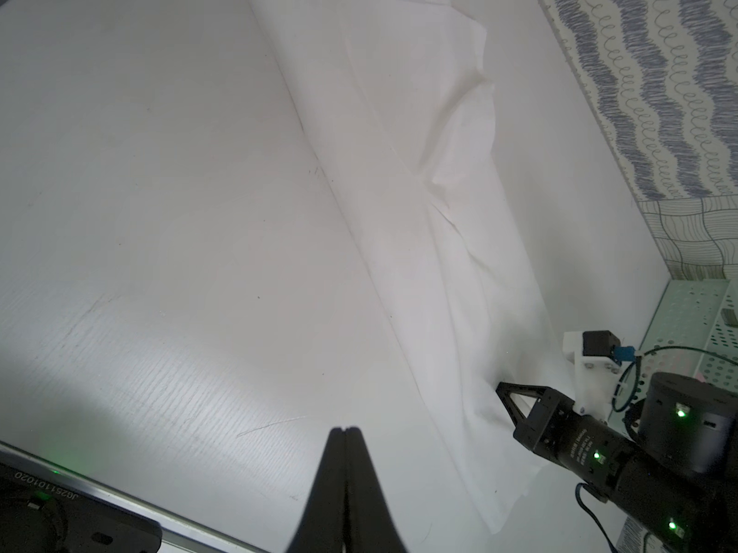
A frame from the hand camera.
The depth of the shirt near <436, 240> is three hundred eighty millimetres.
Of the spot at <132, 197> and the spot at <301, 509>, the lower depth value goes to the spot at <132, 197>.
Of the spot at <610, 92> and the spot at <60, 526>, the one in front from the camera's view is the spot at <60, 526>.
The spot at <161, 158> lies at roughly two hundred forty millimetres from the camera.
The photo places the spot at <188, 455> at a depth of two hundred sixty-eight millimetres.
